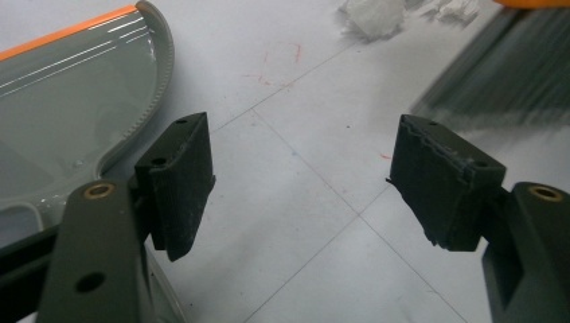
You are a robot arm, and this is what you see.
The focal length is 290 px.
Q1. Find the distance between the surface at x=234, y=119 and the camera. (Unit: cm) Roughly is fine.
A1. 19 cm.

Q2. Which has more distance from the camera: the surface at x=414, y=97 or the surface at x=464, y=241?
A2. The surface at x=414, y=97.

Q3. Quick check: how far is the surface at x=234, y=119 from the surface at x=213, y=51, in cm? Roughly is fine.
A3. 6 cm.

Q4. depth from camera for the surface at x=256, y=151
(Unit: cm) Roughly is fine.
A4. 17 cm.

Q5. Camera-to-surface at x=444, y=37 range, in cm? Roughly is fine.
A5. 23 cm.

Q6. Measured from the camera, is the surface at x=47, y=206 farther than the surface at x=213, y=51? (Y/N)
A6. N.

